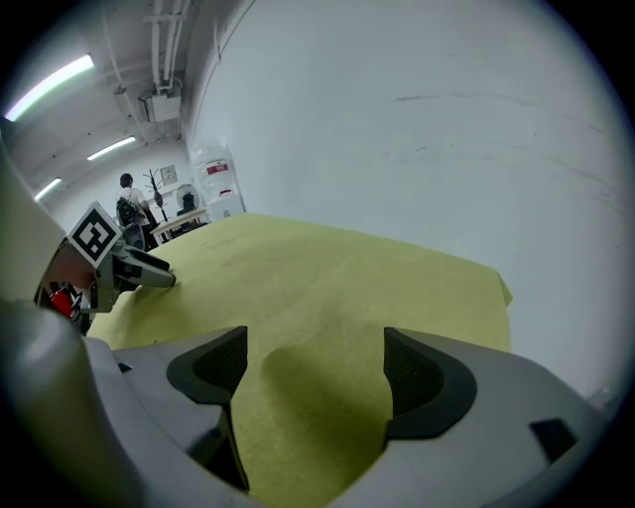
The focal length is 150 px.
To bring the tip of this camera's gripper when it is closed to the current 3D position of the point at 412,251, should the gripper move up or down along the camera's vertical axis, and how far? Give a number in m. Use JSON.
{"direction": "up", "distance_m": 0.056}

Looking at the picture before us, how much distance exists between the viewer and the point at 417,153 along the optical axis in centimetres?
27.6

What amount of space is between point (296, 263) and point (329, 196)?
1.301ft

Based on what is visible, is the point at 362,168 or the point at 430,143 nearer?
the point at 430,143

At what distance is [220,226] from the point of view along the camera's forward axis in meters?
0.500

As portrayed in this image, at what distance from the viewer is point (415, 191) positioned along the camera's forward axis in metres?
0.321

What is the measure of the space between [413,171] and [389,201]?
0.104 m

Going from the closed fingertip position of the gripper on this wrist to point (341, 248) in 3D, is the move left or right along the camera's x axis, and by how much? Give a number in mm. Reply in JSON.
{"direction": "right", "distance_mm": 45}

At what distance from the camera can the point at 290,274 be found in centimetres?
18.6

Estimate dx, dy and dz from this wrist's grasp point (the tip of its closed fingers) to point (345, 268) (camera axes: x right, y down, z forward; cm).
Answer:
(4.3, -3.5, 7.7)

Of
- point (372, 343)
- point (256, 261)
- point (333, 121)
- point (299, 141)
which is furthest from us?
point (299, 141)

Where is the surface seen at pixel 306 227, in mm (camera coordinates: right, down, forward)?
(-24, -58, 332)

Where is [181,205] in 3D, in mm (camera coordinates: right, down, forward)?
(-3395, -1194, 2898)

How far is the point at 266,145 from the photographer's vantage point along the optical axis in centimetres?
65.1

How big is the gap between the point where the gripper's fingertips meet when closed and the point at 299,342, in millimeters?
19

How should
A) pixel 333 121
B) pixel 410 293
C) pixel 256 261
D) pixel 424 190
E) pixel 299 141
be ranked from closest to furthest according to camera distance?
pixel 410 293
pixel 256 261
pixel 424 190
pixel 333 121
pixel 299 141

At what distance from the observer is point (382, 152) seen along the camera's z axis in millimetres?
333

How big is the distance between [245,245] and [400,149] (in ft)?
1.399

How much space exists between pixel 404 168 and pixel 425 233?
17.7cm

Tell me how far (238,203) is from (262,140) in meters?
0.651

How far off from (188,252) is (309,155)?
513 millimetres

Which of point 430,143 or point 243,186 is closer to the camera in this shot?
point 430,143

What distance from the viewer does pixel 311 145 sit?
47.9 cm

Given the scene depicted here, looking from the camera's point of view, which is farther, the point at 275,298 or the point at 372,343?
the point at 275,298

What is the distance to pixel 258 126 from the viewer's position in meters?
0.631

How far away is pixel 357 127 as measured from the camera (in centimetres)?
34.3

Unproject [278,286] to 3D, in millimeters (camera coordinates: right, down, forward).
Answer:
(-45, 38, 169)
